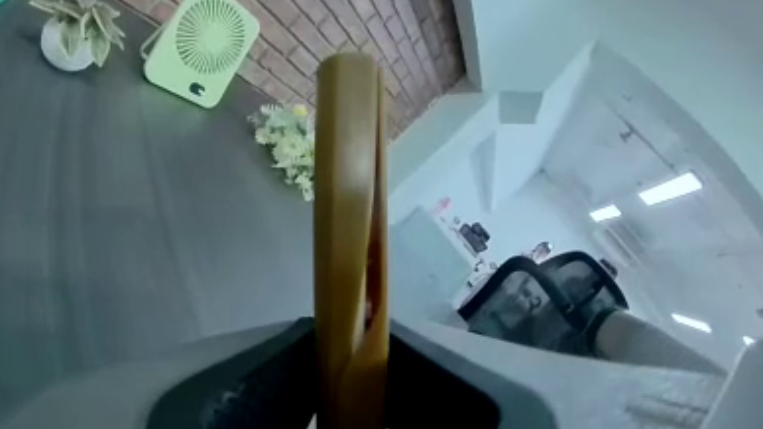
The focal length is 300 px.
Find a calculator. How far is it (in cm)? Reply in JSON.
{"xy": [352, 246], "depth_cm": 8.4}
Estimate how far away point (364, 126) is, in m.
0.091
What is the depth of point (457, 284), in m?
1.951
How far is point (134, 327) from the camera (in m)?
0.142
